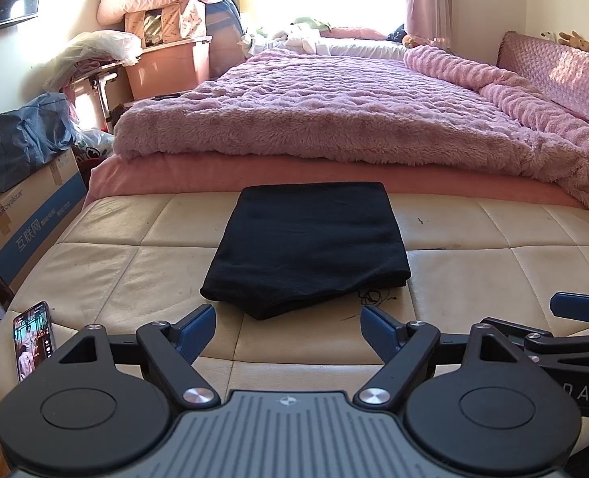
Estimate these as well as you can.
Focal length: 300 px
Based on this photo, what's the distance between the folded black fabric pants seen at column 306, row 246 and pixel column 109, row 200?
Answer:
approximately 45.8 cm
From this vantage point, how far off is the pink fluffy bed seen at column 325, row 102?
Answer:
approximately 61.1 cm
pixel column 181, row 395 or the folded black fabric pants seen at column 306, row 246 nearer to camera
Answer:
pixel column 181, row 395
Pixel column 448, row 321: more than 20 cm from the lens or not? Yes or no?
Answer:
yes
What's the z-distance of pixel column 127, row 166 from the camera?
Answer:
approximately 61.0 cm
